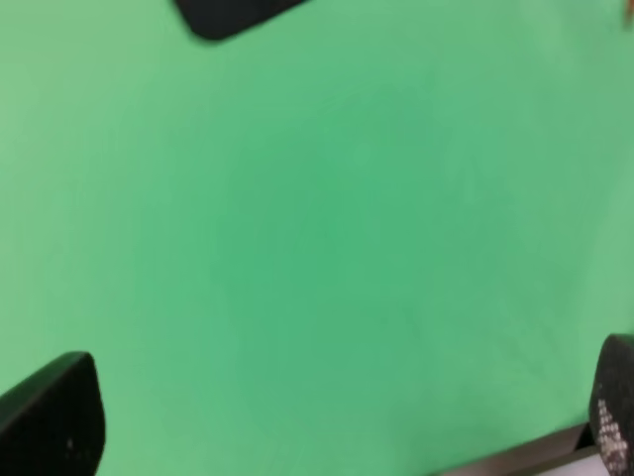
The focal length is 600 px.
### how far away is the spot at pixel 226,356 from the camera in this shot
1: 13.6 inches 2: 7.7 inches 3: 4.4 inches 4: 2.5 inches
1

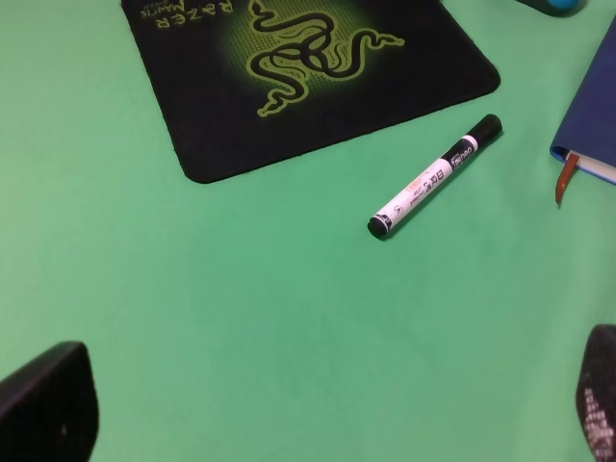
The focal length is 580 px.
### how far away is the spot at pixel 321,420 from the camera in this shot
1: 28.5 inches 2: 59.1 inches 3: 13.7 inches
3

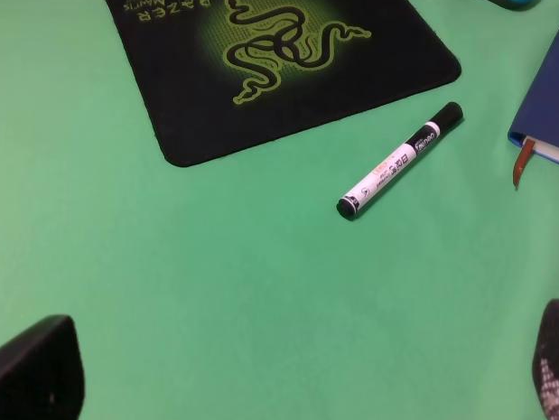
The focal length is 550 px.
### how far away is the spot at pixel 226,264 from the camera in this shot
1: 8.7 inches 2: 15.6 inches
2

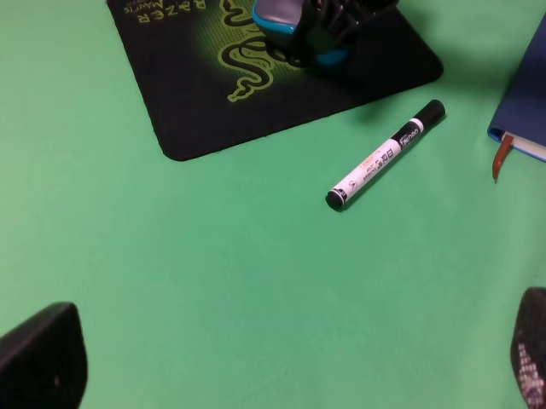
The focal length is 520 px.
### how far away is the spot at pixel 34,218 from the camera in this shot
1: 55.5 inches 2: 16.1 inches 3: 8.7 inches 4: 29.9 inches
2

